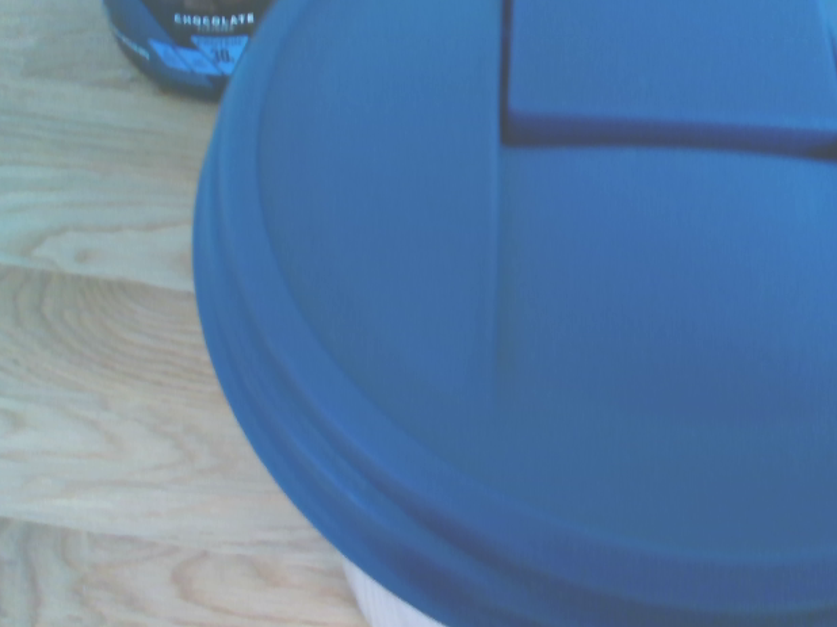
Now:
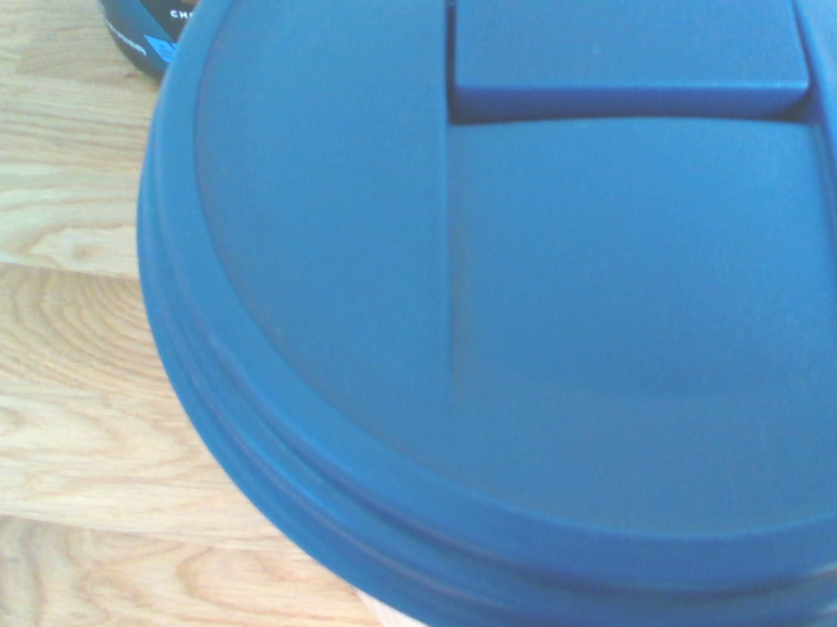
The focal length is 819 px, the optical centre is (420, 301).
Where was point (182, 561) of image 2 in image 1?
[177, 565]
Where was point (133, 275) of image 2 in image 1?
[133, 279]
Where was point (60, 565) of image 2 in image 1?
[56, 567]
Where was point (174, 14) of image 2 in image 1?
[177, 19]
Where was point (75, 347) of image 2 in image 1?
[74, 350]
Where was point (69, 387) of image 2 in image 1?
[68, 390]
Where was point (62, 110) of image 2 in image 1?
[66, 113]
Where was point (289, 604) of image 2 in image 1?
[283, 610]
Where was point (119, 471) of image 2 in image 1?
[117, 475]
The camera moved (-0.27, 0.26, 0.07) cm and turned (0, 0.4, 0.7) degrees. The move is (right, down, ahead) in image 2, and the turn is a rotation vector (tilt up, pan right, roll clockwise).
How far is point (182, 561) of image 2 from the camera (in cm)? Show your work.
In image 1: (177, 565)
Lens distortion: small
Corrected for the turn = (177, 565) rotated by (0, -0.4, -0.7) degrees = (174, 569)
Disparity in x = 174 - 182 = -8 px, too small to triangulate
Depth by eye ≈ 28.0 cm
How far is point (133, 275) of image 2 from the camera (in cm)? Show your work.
In image 1: (133, 279)
Lens distortion: small
Corrected for the turn = (133, 279) rotated by (0, -0.4, -0.7) degrees = (126, 282)
Disparity in x = 126 - 133 = -7 px, too small to triangulate
Depth by eye ≈ 33.1 cm
